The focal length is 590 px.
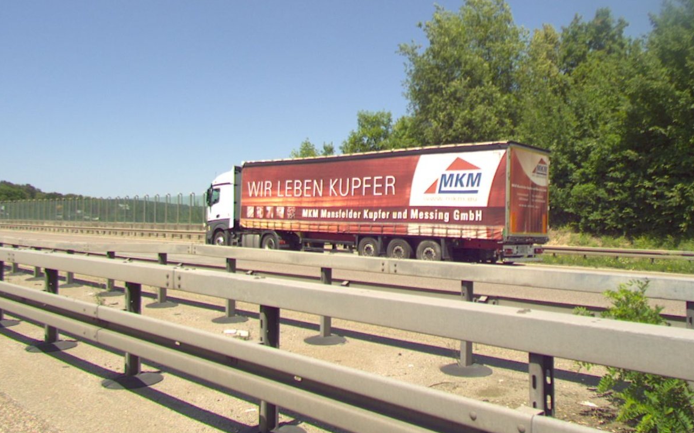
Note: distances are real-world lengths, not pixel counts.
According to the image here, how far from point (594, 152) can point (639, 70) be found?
1014cm

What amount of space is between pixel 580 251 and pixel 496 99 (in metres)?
15.7

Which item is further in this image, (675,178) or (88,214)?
(88,214)

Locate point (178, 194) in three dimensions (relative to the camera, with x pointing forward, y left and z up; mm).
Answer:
(49169, 13688, 1798)

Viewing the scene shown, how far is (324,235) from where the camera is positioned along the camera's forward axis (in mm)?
24552

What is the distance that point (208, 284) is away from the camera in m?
9.41

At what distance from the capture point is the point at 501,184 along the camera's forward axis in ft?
55.2

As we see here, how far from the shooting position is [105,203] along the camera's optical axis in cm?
5923

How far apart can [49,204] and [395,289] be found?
68.1 metres

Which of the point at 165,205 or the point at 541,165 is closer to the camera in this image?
the point at 541,165

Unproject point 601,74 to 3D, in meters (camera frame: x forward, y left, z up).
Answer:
(30.66, -13.86, 7.49)

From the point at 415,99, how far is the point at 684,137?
1432cm

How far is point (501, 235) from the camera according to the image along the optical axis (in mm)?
16730

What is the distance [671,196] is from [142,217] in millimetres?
43525

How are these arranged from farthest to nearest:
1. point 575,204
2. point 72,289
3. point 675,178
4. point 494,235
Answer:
1. point 675,178
2. point 494,235
3. point 575,204
4. point 72,289

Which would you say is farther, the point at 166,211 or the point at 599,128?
the point at 166,211

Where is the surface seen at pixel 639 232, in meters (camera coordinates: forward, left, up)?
(25.75, -13.34, -0.72)

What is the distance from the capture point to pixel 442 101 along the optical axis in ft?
99.2

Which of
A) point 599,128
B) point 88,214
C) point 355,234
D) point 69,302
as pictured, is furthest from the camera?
point 88,214

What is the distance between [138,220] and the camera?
5453 centimetres

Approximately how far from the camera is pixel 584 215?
15.7 m

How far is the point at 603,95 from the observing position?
28.8m

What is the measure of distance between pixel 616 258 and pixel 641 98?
24.0 feet
